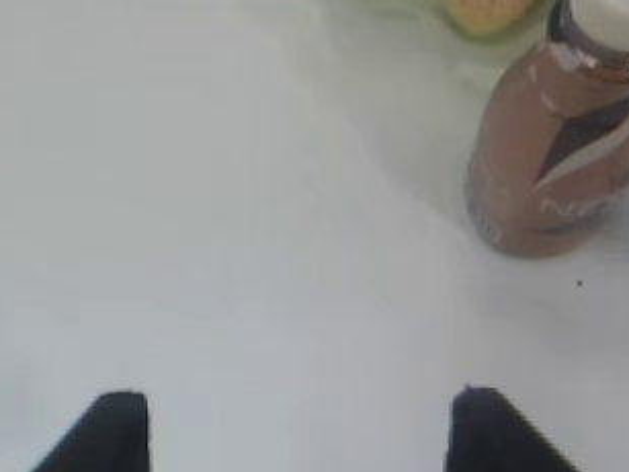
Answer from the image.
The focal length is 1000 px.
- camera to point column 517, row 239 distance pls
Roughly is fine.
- 39 centimeters
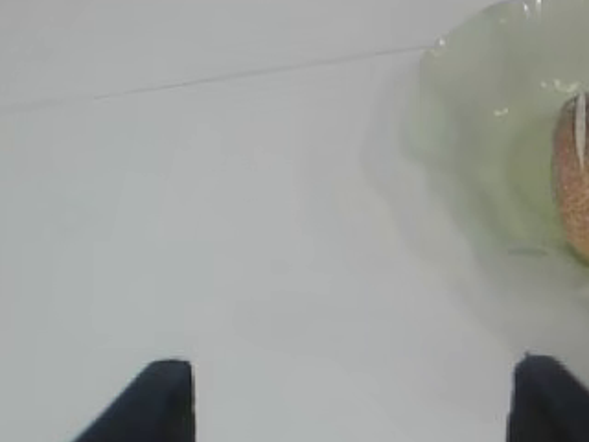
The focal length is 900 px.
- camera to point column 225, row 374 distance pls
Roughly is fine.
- 50 centimeters
